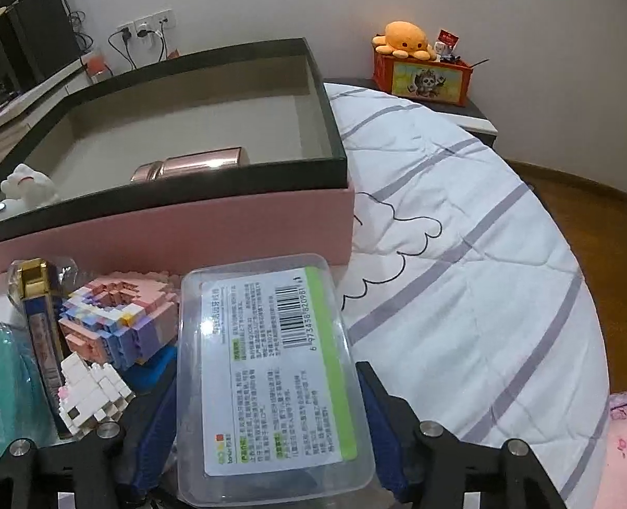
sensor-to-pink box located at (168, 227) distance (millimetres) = 130
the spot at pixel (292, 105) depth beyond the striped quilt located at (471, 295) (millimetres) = 129
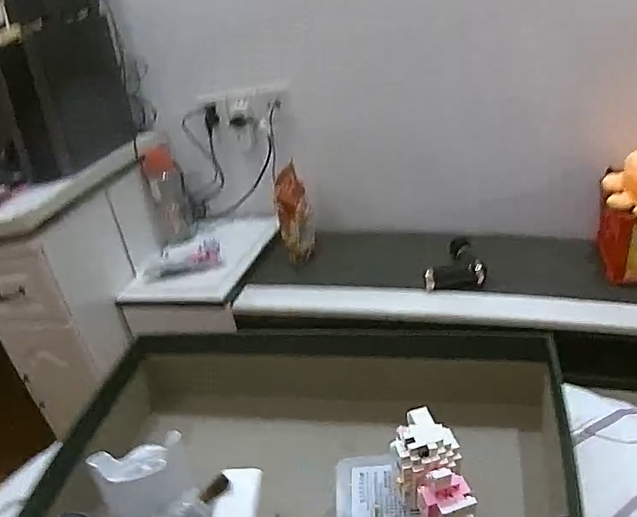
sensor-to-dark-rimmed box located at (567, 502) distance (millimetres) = 199
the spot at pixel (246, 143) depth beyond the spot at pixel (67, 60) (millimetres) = 245
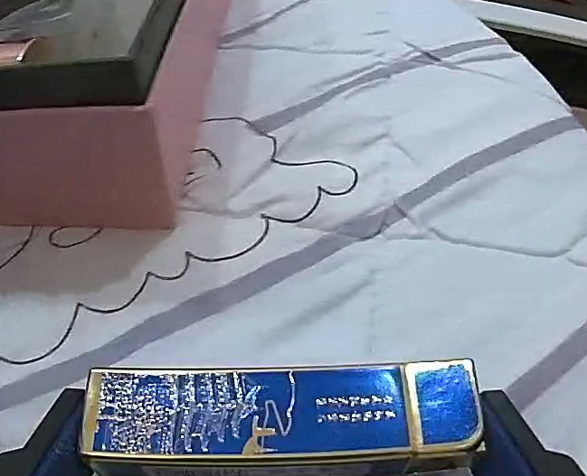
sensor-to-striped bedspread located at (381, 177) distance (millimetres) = 179
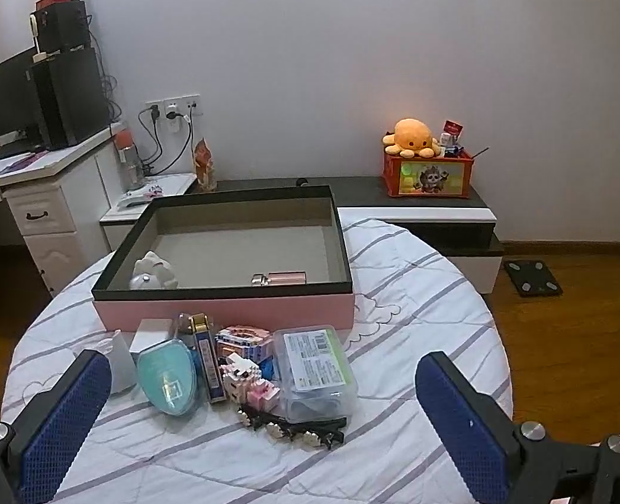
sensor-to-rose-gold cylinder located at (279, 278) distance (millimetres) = 368
